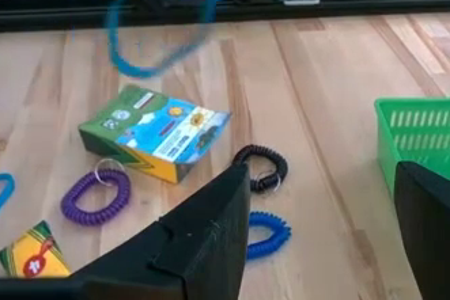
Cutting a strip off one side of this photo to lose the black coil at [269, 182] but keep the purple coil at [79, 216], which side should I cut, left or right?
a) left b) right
b
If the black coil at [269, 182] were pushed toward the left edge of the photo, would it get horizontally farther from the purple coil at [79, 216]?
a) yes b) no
b
